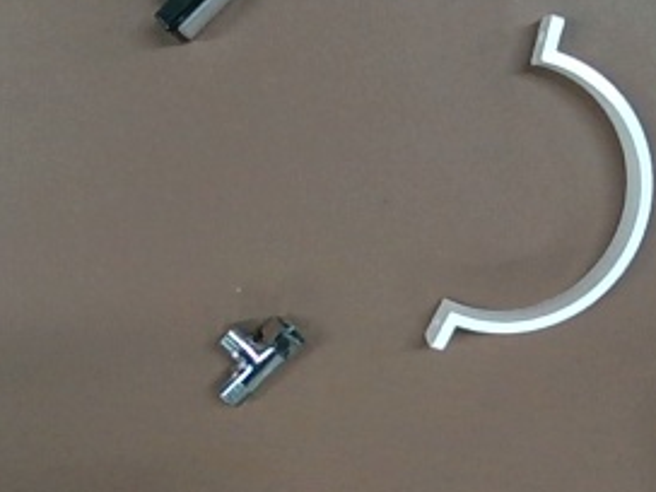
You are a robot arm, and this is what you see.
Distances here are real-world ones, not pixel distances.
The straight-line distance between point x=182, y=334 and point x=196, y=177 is 92 mm.
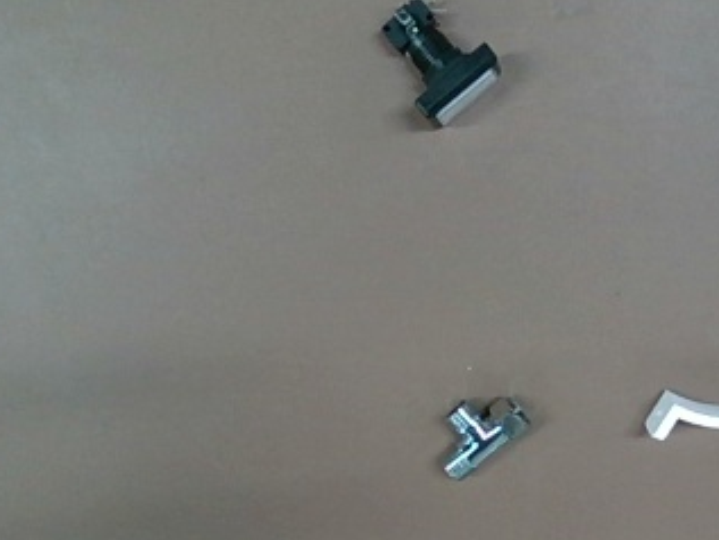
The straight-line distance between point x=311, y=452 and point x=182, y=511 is 91 mm.
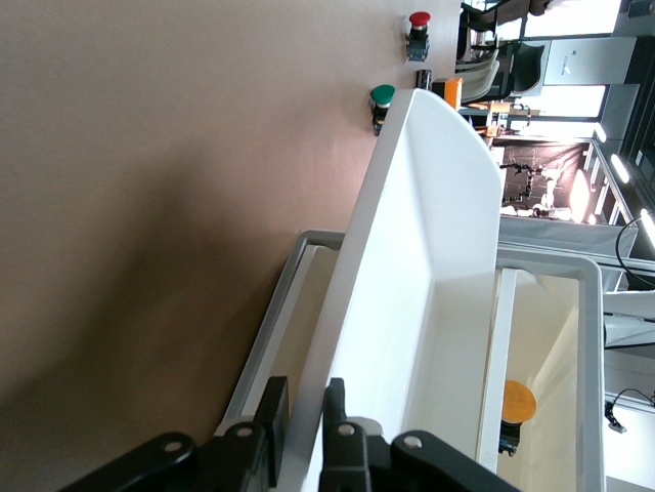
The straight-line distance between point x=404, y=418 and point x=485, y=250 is 151 mm.
